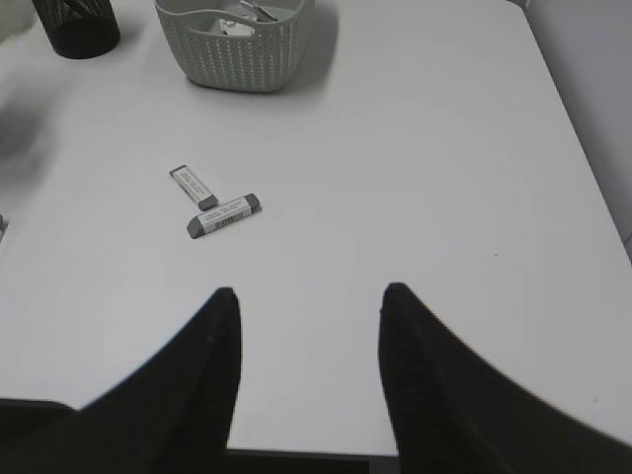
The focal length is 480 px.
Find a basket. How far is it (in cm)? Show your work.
Position in the image: (260, 61)
Opposite edges: (170, 46), (305, 46)
Span in pixels = 305 − 170 = 135 px
Real span ≈ 13.8 cm
Distance = focal length × real span ÷ span in pixels = 480 × 13.8 ÷ 135 = 49.1 cm
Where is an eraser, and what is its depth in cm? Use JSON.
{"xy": [183, 175], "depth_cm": 44.1}
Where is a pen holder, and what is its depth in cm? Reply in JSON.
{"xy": [82, 29], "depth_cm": 53.6}
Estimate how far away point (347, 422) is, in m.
0.32
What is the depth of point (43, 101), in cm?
51.2
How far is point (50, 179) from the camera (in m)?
0.45
